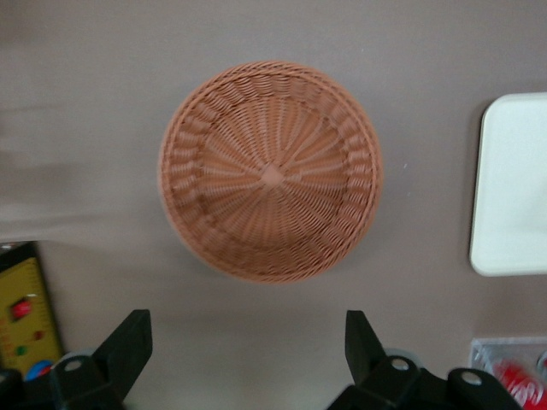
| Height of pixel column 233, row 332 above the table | 0.0 centimeters |
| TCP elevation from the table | 34.2 centimeters |
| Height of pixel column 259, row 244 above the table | 1.6 centimeters |
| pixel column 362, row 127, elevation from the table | 5.7 centimeters |
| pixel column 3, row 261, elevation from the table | 6.8 centimeters |
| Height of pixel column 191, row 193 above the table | 2.3 centimeters |
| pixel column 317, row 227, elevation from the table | 1.6 centimeters |
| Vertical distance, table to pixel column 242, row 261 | 4.3 centimeters |
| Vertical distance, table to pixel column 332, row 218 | 1.7 centimeters |
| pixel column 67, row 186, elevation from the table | 0.0 centimeters |
